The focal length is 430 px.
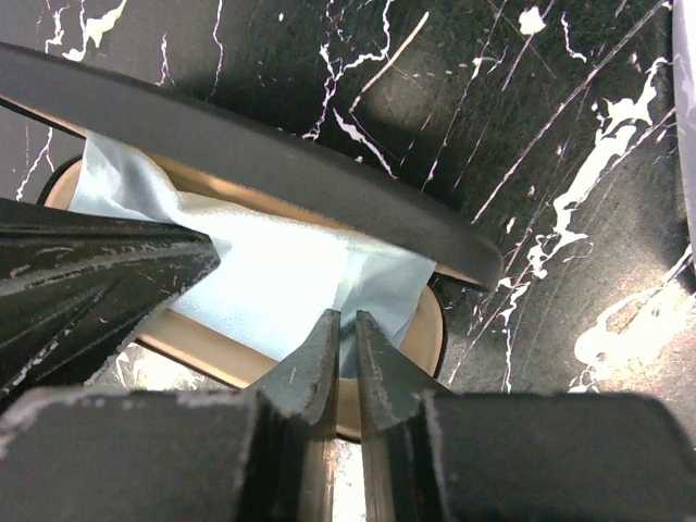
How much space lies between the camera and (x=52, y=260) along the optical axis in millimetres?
105

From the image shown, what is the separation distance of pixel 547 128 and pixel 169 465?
12.8 centimetres

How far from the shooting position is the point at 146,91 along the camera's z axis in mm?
87

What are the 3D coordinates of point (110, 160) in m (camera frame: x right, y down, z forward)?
(-0.079, -0.034, 0.138)

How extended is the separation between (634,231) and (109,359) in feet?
0.545

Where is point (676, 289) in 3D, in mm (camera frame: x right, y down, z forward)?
(97, 7, 126)

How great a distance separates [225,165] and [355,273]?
0.199 ft

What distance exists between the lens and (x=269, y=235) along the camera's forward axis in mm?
139

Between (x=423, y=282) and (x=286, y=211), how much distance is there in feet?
0.162

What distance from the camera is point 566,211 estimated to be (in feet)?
0.420

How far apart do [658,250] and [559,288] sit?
0.095ft

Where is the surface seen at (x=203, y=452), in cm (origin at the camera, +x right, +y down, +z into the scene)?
(-1.1, 1.3, 3.0)

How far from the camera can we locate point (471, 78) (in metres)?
0.124

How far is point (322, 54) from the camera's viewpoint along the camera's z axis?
13.5 centimetres

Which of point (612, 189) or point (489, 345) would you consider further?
point (489, 345)

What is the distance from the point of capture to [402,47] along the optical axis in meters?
0.127

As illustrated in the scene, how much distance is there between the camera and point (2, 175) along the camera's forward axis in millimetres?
197

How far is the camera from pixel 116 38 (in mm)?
156

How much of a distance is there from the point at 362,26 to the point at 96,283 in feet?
0.356

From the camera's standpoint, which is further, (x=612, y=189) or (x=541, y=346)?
(x=541, y=346)
